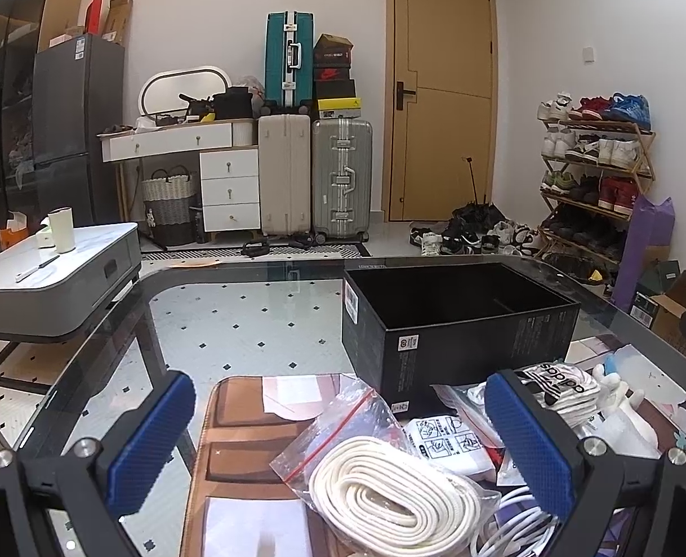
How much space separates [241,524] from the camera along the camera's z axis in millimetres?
147

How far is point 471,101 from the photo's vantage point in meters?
2.284

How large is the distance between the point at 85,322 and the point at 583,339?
3.464ft

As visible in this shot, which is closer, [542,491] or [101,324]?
[542,491]

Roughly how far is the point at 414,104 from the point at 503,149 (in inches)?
31.31

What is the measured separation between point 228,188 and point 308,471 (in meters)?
1.899

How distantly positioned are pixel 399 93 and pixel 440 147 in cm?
51.4

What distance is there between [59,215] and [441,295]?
3.512ft

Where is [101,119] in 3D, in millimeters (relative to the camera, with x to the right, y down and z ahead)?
(-1536, -1002, 1632)

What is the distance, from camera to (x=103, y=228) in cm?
104.9

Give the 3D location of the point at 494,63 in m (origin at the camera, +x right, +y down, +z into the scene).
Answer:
(1.207, -1.698, 2.171)

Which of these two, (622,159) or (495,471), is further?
(622,159)

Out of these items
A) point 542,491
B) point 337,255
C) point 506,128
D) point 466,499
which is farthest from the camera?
point 506,128

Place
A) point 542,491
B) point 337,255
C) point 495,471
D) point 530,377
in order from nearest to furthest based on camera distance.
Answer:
point 542,491 < point 495,471 < point 530,377 < point 337,255

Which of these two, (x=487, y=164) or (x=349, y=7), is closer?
(x=349, y=7)

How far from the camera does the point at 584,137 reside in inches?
53.78

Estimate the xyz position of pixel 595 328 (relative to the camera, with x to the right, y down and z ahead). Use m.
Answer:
(0.319, 0.065, 0.350)

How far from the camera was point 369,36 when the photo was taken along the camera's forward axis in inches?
79.05

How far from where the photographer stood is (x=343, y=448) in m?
0.171

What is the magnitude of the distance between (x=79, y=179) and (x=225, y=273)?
6.212 feet

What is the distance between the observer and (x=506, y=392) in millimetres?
93

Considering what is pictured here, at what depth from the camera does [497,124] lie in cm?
237.3

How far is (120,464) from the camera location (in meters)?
0.057
